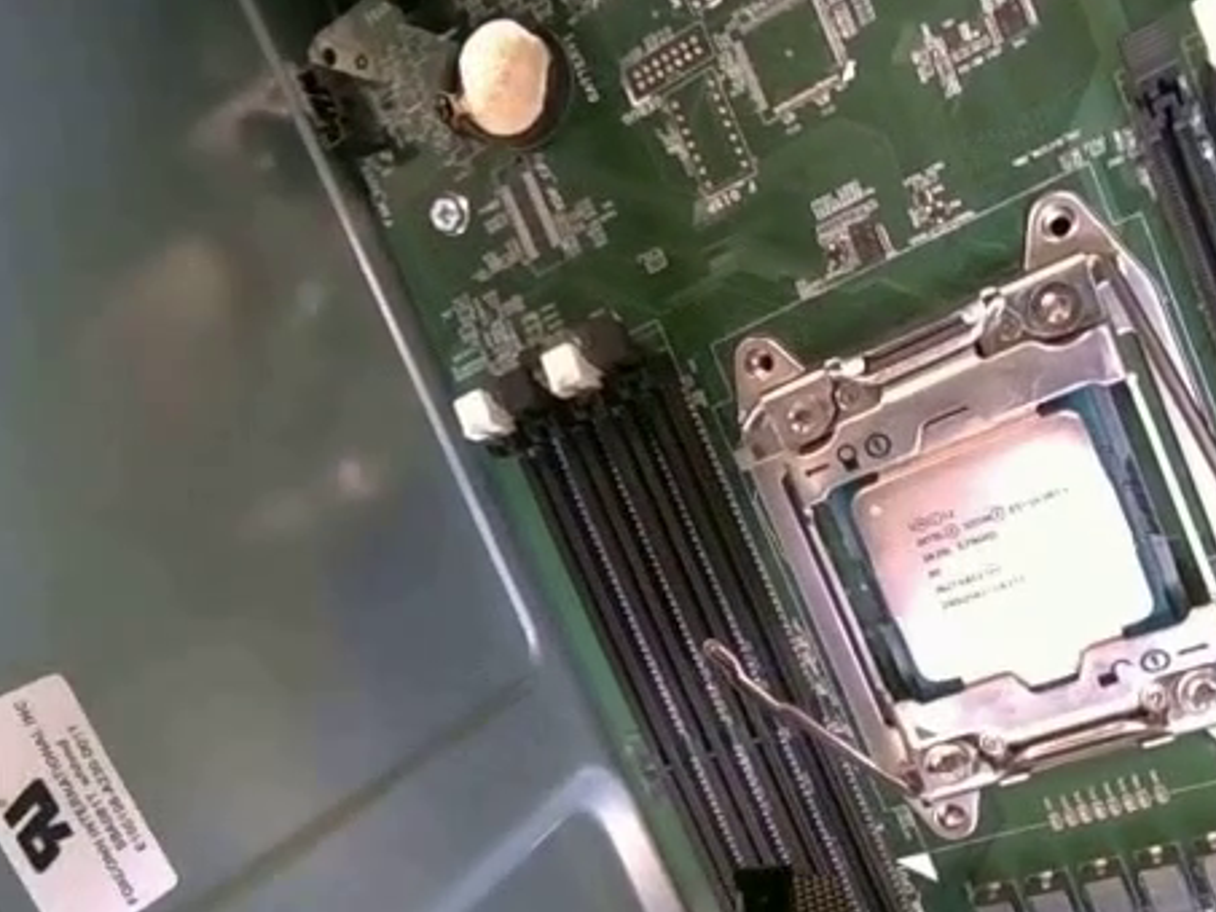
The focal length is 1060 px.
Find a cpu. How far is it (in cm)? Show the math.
Pixel: (1005, 540)
Edges: (893, 617), (1123, 507)
Size in pixels = √((1123 - 893)² + (617 - 507)²) = 255 px
True size ≈ 4.3 cm
Distance = focal length × true size / size in pixels = 1060 × 4.3 / 255 = 17.9 cm
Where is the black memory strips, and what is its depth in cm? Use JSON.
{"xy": [650, 575], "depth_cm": 20.8}
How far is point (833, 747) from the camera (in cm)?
20.6
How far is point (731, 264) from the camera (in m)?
0.191
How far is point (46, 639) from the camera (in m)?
0.127
